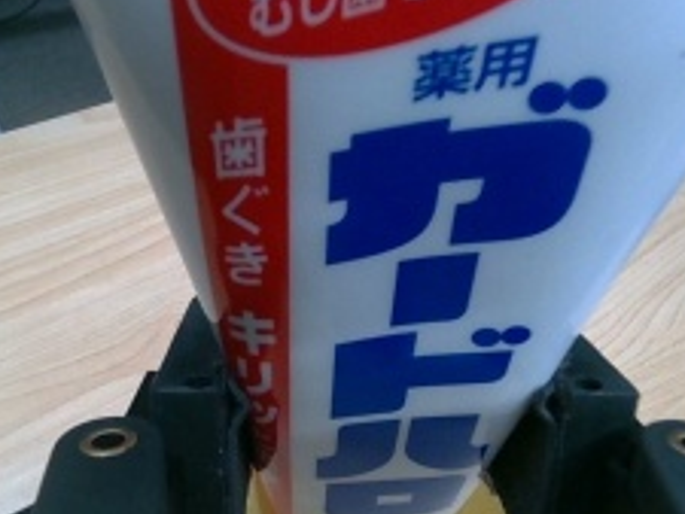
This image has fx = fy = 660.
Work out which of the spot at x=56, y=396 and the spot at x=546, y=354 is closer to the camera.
The spot at x=546, y=354, I think.

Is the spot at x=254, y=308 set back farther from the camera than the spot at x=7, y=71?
No.

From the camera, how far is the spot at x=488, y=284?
Estimated at 2.5 inches.

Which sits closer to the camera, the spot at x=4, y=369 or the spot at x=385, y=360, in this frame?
The spot at x=385, y=360, by the look of it.

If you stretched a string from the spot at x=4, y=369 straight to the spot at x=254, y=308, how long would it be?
Somewhere around 9.9 inches.

